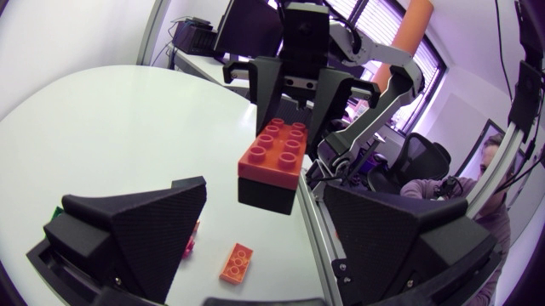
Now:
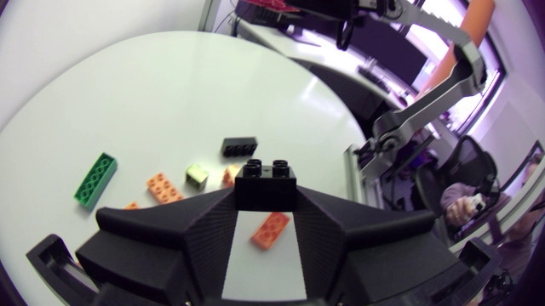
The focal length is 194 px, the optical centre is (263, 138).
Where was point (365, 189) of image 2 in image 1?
[320, 208]
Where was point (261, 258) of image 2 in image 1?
[233, 293]
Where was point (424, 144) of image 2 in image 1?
[371, 149]
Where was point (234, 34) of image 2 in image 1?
[171, 65]
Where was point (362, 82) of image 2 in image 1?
hidden
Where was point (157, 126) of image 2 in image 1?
[105, 174]
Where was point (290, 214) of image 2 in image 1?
[251, 246]
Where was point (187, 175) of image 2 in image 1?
hidden
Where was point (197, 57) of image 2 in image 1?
[136, 94]
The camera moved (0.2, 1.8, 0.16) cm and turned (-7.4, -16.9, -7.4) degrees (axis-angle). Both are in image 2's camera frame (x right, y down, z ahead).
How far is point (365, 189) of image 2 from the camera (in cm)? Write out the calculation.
Match in image 1: (320, 208)
Lens distortion: too large to triangulate
Estimated depth ≈ 36.7 cm
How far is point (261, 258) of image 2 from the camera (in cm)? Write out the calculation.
Match in image 1: (233, 293)
Lens distortion: too large to triangulate
Estimated depth ≈ 24.5 cm
